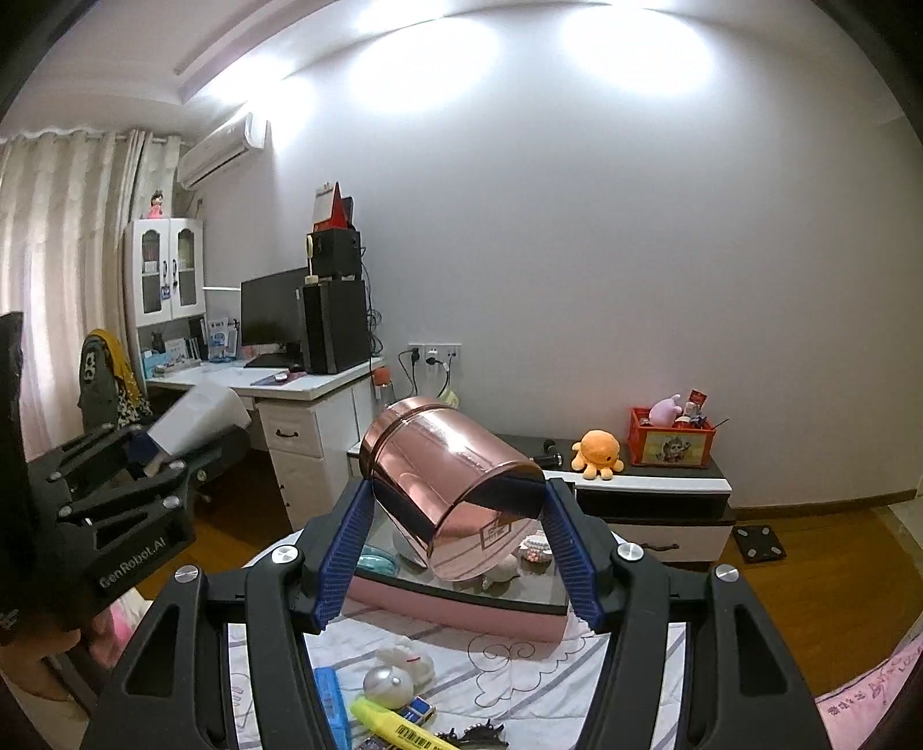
Depth estimate for the white plush toy at (402, 655), please. [meters] 0.235 meters
how wide would u say the shiny rose-gold canister is
[meters] 0.039 meters
Find the distance between the shiny rose-gold canister and the camera. [meters] 0.088 meters
